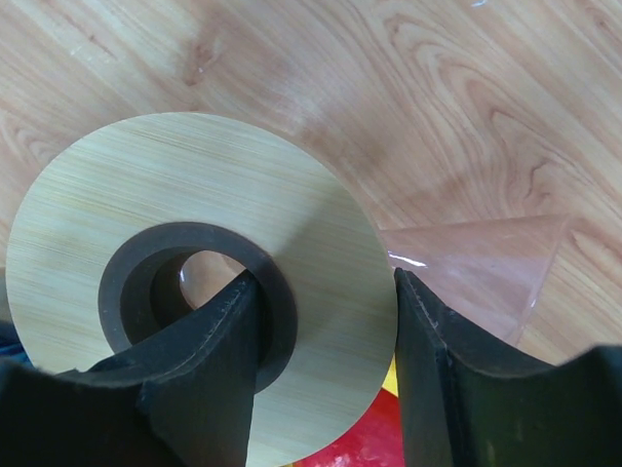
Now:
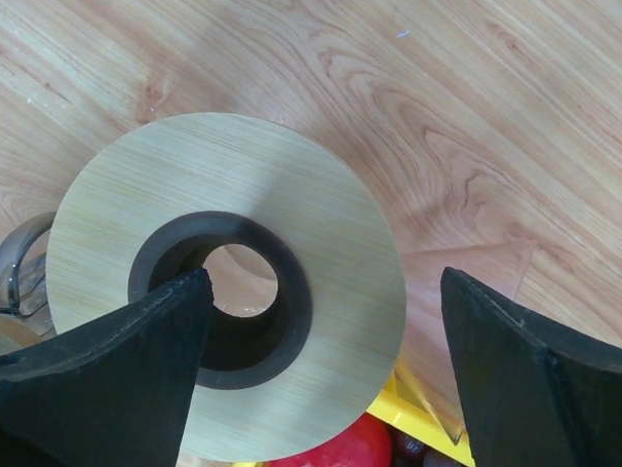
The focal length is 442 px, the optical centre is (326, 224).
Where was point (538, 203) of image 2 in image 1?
[608, 198]
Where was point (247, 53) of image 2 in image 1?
[307, 15]
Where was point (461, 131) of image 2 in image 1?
[532, 115]
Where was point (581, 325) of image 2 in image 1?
out of view
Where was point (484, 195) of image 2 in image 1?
[550, 185]
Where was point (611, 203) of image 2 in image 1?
out of view
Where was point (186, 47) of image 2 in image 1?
[241, 5]
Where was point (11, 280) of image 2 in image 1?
hidden
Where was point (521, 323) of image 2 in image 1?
on the gripper
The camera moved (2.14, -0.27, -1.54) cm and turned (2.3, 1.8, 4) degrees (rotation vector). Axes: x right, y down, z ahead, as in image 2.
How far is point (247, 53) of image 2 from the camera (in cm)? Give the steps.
Match in image 1: (307, 15)
Lens distortion: small
With the camera's turn undone = (307, 15) rotated by (-2.3, -1.8, -4) degrees = (280, 38)
Shift in x = 280 - 247 = 33 px
Pixels from centre = 280 - 326 = -46 px
Depth = (focal length * move right - pixels from centre * move ahead) / shift = (442 * 2.14 - (-46) * (-1.54)) / 33 = (945.88 - 70.84) / 33 = 875.04 / 33 = 26.5 cm
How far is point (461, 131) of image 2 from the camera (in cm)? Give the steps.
Match in image 1: (532, 115)
Lens distortion: small
With the camera's turn undone = (532, 115) rotated by (-2.3, -1.8, -4) degrees = (506, 122)
Shift in x = 506 - 461 = 45 px
Pixels from centre = 506 - 326 = 180 px
Depth = (focal length * move right - pixels from centre * move ahead) / shift = (442 * 2.14 - 180 * (-1.54)) / 45 = (945.88 - (-277.2)) / 45 = 1223.08 / 45 = 27.2 cm
